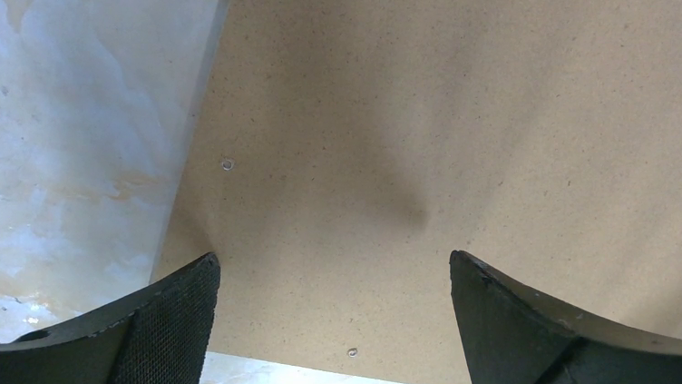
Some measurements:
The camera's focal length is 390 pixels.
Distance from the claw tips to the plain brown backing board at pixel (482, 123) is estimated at 0.076 m.
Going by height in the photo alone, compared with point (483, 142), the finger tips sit lower.
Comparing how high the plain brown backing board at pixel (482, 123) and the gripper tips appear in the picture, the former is higher.
